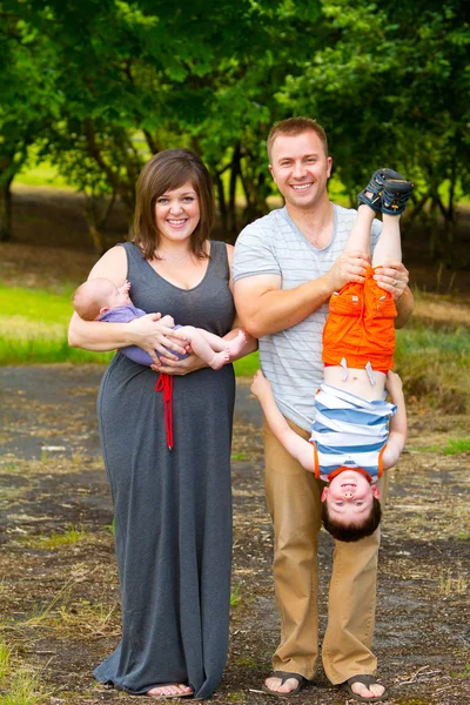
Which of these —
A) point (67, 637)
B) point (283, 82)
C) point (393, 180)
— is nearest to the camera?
point (393, 180)

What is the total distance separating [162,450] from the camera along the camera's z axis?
423 cm

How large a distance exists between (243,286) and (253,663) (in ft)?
5.40

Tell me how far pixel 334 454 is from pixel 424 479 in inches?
185

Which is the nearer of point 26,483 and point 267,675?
point 267,675

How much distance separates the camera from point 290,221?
13.9ft

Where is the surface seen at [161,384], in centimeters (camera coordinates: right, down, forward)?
(-27, 12, 423)

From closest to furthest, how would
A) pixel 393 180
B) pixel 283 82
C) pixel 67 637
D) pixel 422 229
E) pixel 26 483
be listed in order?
pixel 393 180 < pixel 67 637 < pixel 26 483 < pixel 283 82 < pixel 422 229

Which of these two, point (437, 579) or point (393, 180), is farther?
point (437, 579)

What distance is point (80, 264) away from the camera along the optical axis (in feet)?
101

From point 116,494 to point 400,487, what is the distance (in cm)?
433

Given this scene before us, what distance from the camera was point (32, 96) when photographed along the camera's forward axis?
16234 mm

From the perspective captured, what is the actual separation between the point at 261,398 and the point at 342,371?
0.37 metres

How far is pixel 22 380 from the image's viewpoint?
1311cm

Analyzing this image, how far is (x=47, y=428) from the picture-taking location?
10.6 m

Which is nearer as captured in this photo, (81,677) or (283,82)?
(81,677)

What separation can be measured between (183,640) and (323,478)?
0.81 metres

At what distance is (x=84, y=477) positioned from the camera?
28.2ft

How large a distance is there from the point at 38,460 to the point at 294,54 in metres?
6.61

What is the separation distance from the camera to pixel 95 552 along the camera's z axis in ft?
21.2

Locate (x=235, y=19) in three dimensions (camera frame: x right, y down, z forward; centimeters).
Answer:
(1, -324, 1115)

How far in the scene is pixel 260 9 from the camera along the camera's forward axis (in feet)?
40.3

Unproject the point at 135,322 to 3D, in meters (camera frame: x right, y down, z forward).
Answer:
(-0.35, -0.11, 4.10)
